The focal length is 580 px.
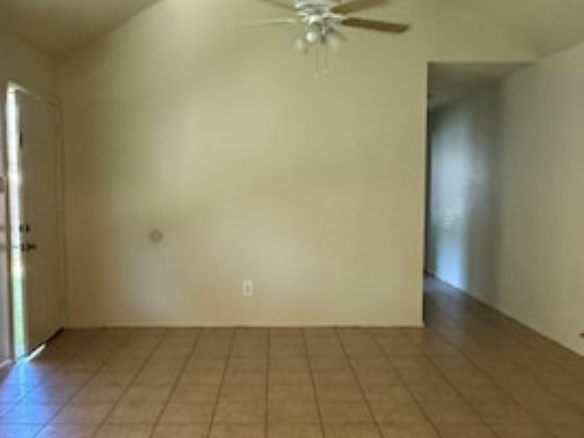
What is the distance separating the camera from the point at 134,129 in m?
5.14

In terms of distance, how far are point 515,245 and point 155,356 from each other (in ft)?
11.3

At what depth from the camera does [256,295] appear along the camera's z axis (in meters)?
5.27

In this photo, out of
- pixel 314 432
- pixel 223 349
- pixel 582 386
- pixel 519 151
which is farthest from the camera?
pixel 519 151

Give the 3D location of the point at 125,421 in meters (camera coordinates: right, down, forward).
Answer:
(-0.93, 1.12, 3.17)

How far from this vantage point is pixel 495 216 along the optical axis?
6.06 m

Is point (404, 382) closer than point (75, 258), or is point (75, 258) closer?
point (404, 382)

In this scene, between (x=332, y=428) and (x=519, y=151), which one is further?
(x=519, y=151)

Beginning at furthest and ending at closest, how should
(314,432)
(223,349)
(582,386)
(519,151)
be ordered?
(519,151), (223,349), (582,386), (314,432)

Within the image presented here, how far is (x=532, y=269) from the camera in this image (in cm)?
521

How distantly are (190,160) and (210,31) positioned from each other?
3.69 ft

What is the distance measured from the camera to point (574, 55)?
180 inches

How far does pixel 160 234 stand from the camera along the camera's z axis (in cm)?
520

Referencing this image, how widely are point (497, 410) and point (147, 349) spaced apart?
263 cm

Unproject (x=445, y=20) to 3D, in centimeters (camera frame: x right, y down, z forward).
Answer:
(130, -169, 508)

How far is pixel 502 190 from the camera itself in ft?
19.4

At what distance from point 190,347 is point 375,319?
5.59 feet

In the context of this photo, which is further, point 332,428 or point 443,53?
point 443,53

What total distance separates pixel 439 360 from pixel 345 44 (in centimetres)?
272

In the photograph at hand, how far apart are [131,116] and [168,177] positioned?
63 cm

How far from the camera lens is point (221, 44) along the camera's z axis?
5.09m

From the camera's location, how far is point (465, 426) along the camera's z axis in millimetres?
3165

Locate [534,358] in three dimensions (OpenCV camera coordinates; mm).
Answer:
(1787, 1038, 4387)
